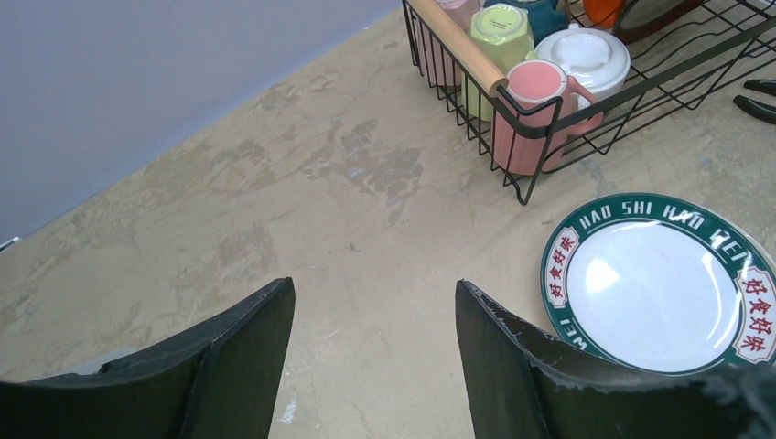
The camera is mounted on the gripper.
**Question:** Is the robot's gripper left of the salmon mug at <540, 81> in this frame? True or false?
**Answer:** True.

**Question:** Someone wants to drag the plate at <658, 285> to the salmon mug at <540, 81>. Do they drag it right or left in the picture?
**Answer:** Left.

**Question:** In screen terms, is the plate at <658, 285> up or down from the salmon mug at <540, 81>?
**Answer:** Down.

